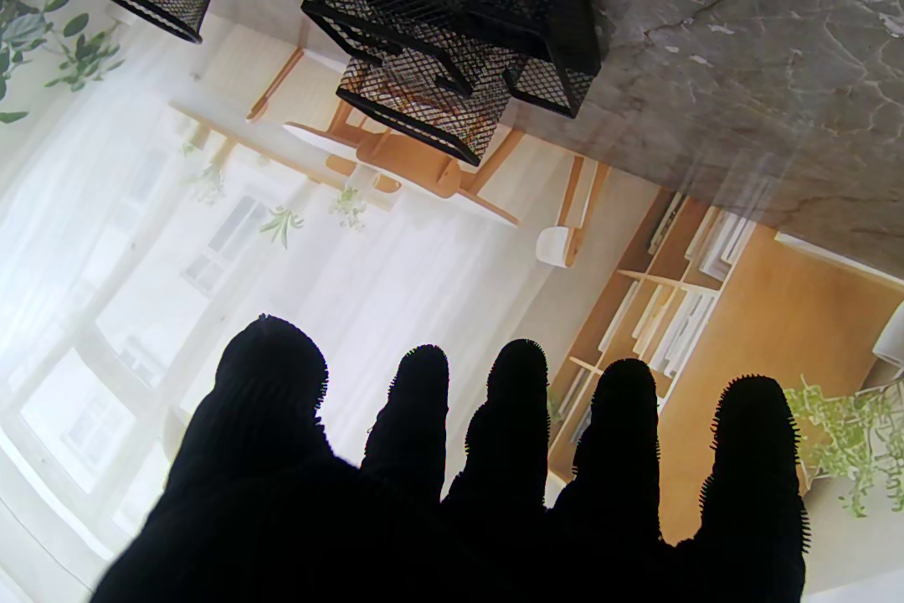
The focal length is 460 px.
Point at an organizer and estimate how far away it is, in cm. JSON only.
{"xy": [460, 67], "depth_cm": 28.4}
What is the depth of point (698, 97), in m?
0.298
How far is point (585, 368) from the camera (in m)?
0.494
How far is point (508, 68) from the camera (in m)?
0.308
